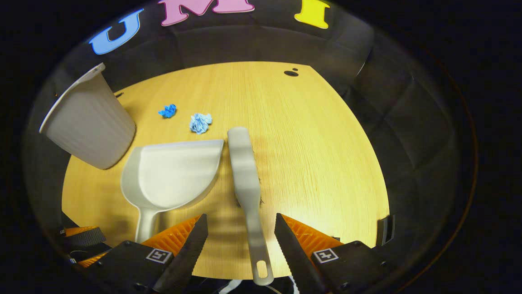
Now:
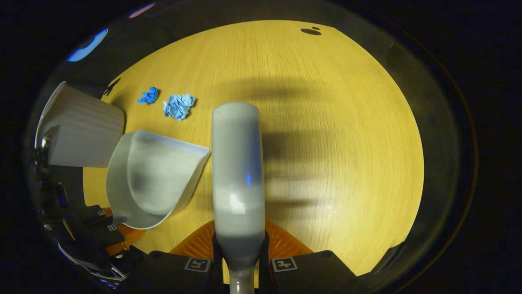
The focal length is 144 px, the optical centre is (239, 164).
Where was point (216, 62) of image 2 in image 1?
[225, 95]
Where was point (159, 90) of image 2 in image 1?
[176, 108]
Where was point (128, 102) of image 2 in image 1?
[139, 115]
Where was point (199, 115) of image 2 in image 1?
[215, 131]
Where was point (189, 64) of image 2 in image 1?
[202, 93]
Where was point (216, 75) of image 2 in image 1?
[226, 104]
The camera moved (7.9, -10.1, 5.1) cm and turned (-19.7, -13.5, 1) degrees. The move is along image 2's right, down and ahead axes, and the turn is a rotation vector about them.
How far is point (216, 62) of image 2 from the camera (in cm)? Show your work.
Match in image 1: (225, 95)
Lens distortion: too large to triangulate
Depth by eye ≈ 22.3 cm
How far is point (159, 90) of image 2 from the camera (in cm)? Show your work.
Match in image 1: (176, 108)
Lens distortion: too large to triangulate
Depth by eye ≈ 26.3 cm
